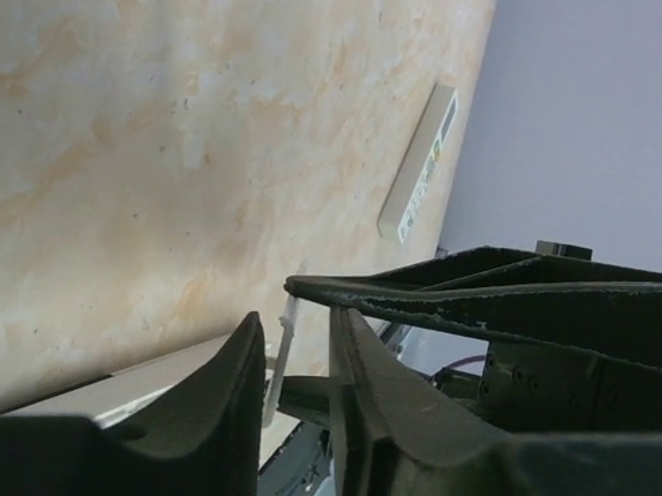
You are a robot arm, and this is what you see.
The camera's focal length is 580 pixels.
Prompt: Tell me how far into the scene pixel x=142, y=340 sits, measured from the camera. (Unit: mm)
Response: approx. 231 mm

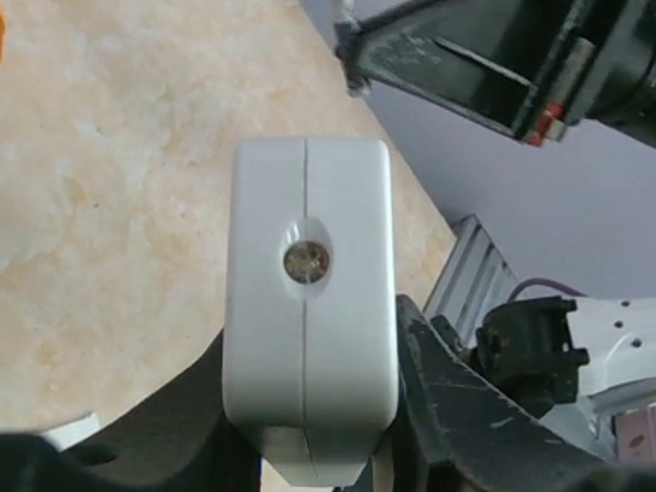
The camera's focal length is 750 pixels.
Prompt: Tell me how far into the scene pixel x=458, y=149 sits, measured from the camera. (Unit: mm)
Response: approx. 894 mm

